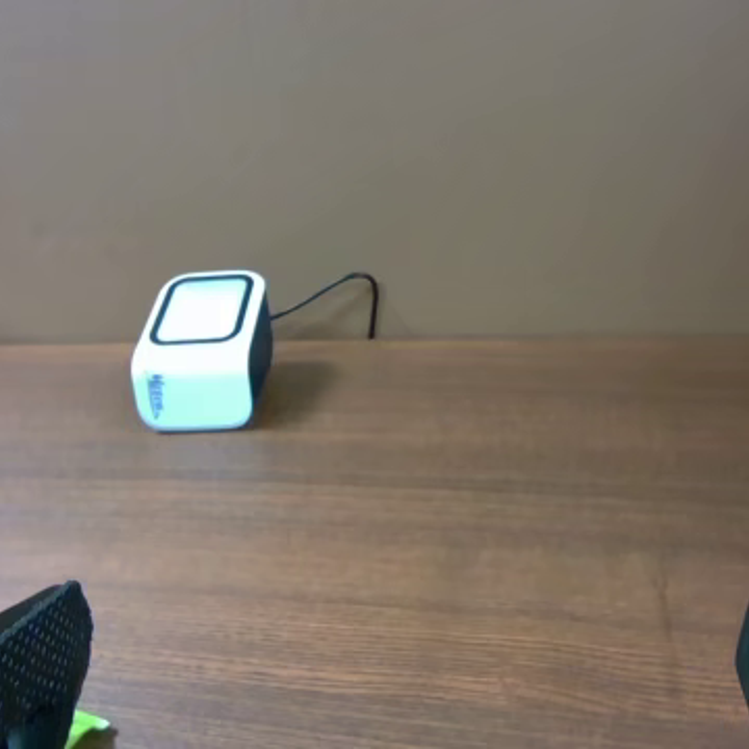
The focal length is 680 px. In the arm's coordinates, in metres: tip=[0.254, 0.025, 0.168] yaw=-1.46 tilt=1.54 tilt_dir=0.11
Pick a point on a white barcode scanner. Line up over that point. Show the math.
White barcode scanner: pixel (200, 363)
Going straight down, the gripper lands: below the image
Offset right in the image ≈ -0.164 m
Offset up in the image ≈ 0.366 m
Image right, in the arm's axes = (cos(yaw), sin(yaw)) = (cos(-1.46), sin(-1.46)) = (0.111, -0.994)
Image up, in the arm's axes = (-sin(yaw), cos(yaw)) = (0.994, 0.111)
Move = offset right × image right + offset up × image up = -0.164 × (0.111, -0.994) + 0.366 × (0.994, 0.111) = (0.346, 0.204) m
Goal = tip + move = (0.254, 0.025) + (0.346, 0.204) = (0.600, 0.229) m
Distance to move = √(0.346² + 0.204²) = 0.402 m
Lined up before moving (within 0.02 m)? 0.402 ≥ 0.02, so no
